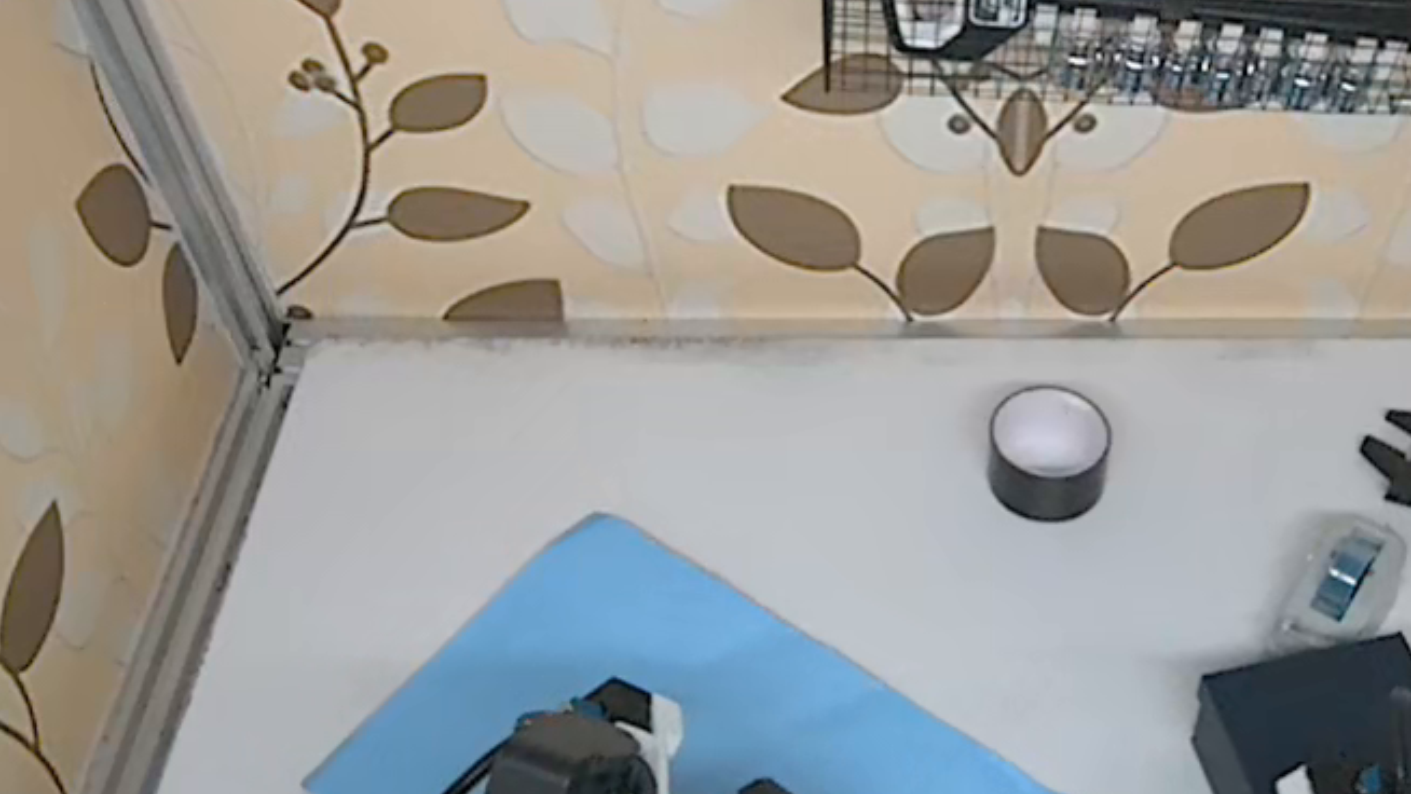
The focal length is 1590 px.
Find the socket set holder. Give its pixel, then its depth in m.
(1176, 3), 0.858 m
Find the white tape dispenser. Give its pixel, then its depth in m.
(1345, 583), 1.021 m
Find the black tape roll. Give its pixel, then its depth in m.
(1047, 443), 1.145 m
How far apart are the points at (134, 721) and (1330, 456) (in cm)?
84.9
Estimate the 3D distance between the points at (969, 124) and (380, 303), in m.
0.49
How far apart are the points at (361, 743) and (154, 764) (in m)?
0.14
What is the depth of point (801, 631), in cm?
105.6
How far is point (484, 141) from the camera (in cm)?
112.4
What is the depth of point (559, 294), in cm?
124.7
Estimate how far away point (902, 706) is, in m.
1.04
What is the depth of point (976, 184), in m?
1.16
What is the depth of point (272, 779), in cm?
99.5
